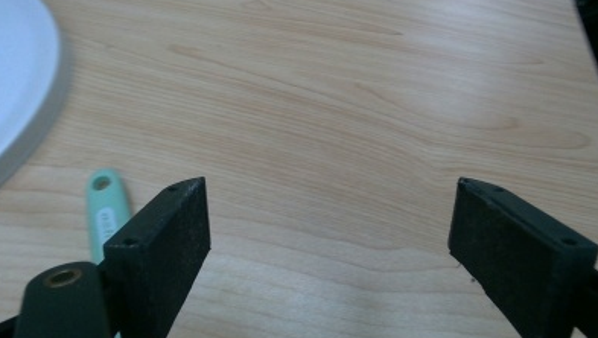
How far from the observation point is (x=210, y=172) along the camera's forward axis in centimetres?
16.3

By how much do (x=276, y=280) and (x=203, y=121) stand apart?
93 millimetres

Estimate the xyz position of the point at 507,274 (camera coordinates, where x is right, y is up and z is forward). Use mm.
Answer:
(49, -25, 76)

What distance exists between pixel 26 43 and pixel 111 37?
0.042m

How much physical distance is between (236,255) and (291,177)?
4.6 cm

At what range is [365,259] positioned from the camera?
0.485 ft

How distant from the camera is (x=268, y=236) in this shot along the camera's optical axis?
0.150 metres

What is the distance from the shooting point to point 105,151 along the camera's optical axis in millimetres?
165

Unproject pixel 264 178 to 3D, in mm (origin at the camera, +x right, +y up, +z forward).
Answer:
(-17, -5, 164)

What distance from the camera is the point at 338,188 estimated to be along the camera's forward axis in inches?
6.49

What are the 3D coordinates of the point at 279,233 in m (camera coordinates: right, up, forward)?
(-0.009, -0.030, 0.151)

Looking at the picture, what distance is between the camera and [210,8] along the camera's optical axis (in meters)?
0.227

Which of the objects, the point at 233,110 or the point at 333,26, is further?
the point at 333,26

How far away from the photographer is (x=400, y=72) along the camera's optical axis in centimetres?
21.0

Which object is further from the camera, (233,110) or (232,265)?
(233,110)

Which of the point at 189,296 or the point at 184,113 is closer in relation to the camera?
the point at 189,296

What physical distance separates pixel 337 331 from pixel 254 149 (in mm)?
94

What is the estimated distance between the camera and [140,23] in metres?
0.214

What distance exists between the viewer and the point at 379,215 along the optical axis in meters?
0.159

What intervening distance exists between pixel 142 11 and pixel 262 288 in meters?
0.195

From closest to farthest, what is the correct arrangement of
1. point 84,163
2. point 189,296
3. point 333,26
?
point 189,296 < point 84,163 < point 333,26

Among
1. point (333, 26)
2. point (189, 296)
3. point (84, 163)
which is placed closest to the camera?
point (189, 296)

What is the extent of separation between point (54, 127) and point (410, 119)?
0.627 ft
